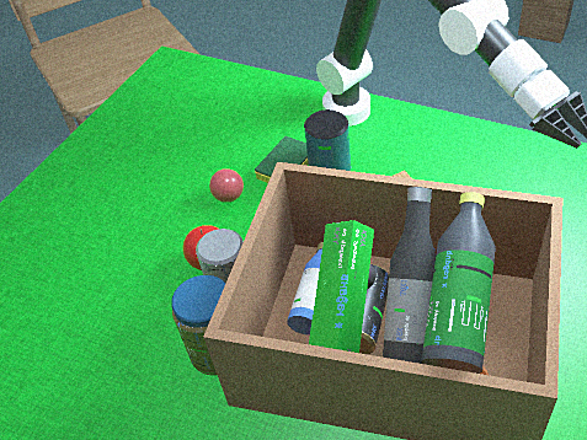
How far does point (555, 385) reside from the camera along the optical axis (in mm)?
724

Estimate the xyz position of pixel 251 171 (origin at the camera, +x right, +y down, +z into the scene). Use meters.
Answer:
(-0.074, -0.086, 1.243)

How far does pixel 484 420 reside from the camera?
79.0 centimetres

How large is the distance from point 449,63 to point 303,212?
6.490ft

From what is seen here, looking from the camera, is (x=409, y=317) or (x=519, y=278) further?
(x=519, y=278)

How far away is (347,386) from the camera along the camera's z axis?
0.814 meters

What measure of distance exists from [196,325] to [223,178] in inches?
13.44

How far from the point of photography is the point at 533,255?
980 mm

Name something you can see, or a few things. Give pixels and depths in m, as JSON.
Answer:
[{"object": "box", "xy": [342, 286], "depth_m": 0.879}, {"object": "bottle", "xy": [410, 282], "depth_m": 0.824}, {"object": "can", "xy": [327, 140], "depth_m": 1.126}, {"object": "ball", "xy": [227, 184], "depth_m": 1.156}]

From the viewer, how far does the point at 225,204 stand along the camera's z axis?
1194mm

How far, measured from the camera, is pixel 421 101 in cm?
266.6

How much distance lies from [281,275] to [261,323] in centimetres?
9.5

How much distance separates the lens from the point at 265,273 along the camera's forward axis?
97.4cm

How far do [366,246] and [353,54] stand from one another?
418 mm

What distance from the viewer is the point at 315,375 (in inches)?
32.05

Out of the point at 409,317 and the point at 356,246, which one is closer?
the point at 409,317

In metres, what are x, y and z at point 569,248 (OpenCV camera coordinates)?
(0.431, 0.046, 1.054)

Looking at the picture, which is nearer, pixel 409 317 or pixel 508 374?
pixel 409 317
